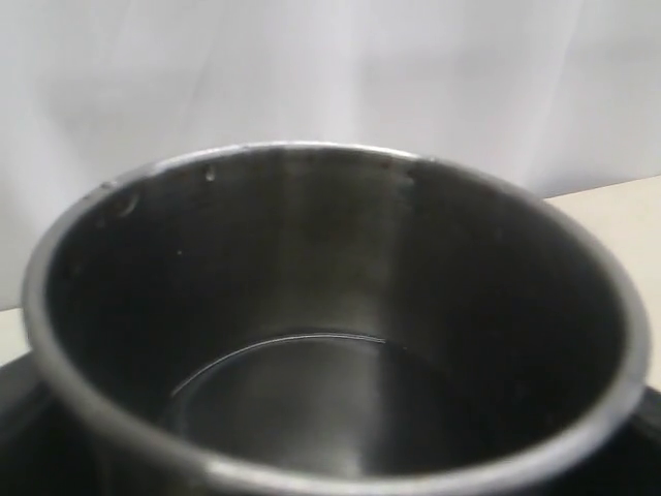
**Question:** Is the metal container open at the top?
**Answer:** Yes, its top is open and you can see inside.

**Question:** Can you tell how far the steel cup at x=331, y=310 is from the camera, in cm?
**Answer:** The depth is 14.1 cm.

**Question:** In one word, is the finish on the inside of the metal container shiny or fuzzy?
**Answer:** Shiny

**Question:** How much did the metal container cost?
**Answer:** I can't tell its price from the photo.

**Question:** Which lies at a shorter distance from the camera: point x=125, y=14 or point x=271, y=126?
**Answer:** Point x=125, y=14, I think.

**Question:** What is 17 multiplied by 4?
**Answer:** It's 68

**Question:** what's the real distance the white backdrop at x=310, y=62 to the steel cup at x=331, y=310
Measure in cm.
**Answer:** Approximately 19.8 cm.

